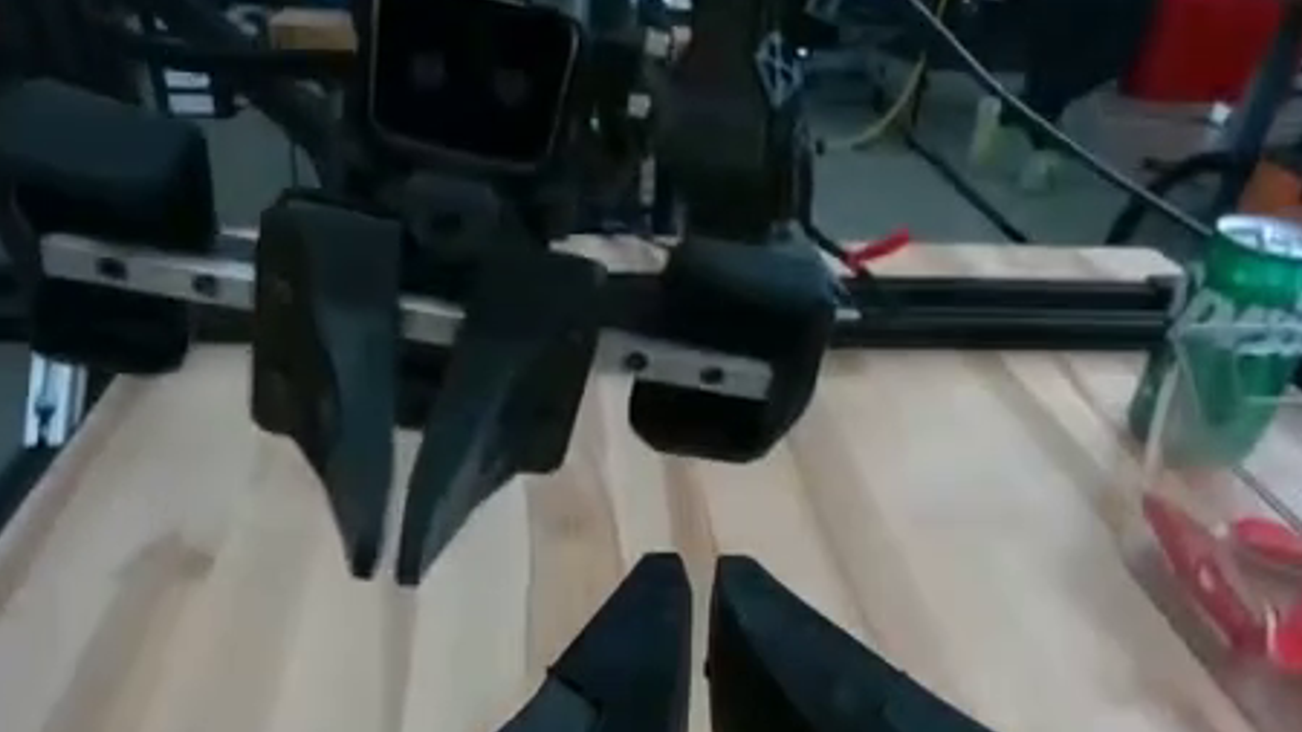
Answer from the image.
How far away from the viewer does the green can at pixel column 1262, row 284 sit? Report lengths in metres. 0.454 m
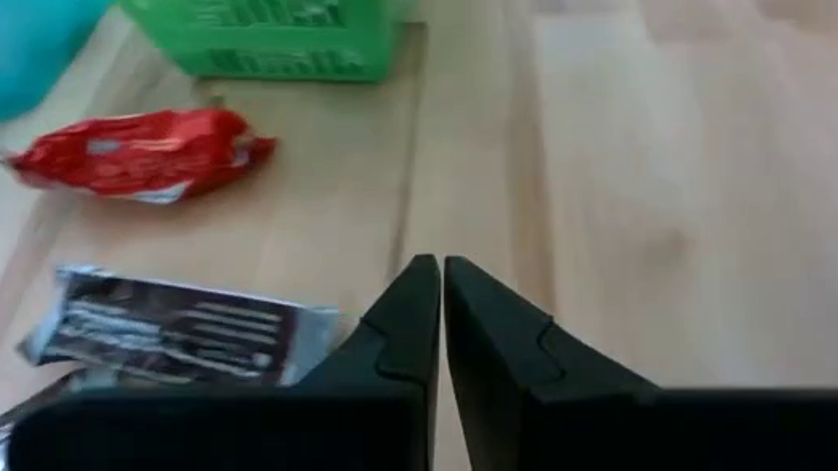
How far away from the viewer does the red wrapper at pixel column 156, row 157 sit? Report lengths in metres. 0.170 m
